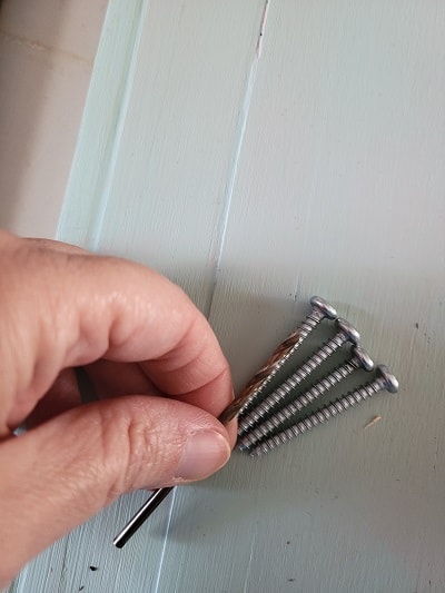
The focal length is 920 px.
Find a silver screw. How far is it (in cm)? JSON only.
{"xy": [332, 409], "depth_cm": 27.0}
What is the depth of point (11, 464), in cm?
22.3
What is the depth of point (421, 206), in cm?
28.3
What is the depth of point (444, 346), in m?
0.271
